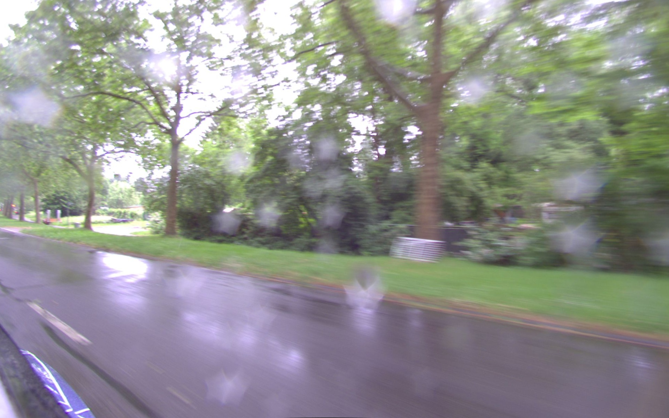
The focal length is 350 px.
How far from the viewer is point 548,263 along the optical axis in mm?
11408

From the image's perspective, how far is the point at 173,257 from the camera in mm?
10518

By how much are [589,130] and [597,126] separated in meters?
0.63

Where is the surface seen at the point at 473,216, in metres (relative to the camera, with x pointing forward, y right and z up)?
(20.71, 8.56, -0.52)

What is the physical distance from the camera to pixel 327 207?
53.8 feet

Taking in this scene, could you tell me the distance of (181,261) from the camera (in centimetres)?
1008

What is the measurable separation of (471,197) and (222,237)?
56.6ft

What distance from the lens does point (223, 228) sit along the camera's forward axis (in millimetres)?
25919

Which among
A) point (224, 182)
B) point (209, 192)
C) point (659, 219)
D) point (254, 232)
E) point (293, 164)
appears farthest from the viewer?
point (224, 182)

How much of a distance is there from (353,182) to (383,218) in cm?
407

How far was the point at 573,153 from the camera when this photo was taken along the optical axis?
76.0 ft

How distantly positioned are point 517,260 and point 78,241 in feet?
65.1

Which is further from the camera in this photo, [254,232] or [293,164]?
[254,232]

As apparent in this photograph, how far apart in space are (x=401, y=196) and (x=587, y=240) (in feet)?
33.6

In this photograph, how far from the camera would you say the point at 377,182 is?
70.6ft

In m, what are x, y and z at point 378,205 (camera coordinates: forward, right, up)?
(18.09, 2.58, 0.12)

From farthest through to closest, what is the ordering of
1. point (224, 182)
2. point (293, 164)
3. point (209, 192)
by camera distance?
point (224, 182), point (209, 192), point (293, 164)

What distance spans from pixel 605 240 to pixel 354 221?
10128mm

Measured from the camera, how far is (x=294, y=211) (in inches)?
768

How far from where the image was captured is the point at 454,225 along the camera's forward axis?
3356cm

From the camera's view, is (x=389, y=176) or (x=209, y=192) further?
(x=209, y=192)

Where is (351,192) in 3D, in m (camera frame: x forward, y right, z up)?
(16.97, 1.09, 0.73)

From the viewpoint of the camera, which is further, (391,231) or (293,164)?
(293,164)
